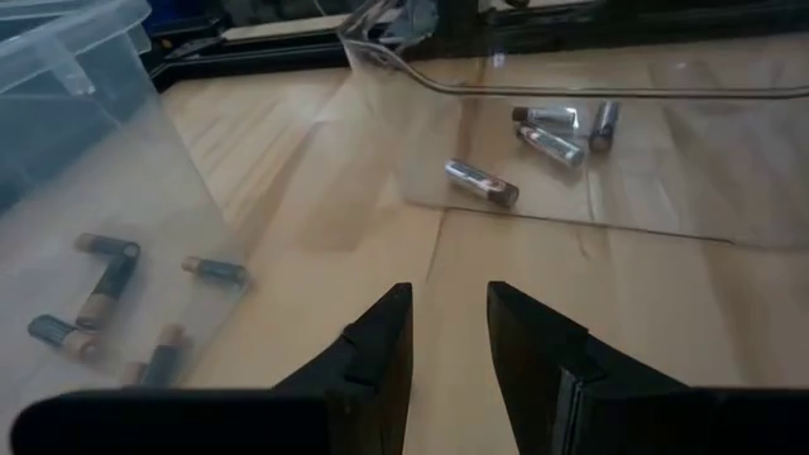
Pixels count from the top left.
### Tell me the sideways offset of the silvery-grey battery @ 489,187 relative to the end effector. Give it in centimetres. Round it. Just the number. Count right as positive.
4

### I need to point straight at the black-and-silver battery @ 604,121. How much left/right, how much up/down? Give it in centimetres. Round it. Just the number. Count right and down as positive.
13, -3

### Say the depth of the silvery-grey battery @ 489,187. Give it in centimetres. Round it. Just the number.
24

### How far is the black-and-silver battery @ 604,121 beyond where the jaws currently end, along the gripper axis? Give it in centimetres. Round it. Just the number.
20

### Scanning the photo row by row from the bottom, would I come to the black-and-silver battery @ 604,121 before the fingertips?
no

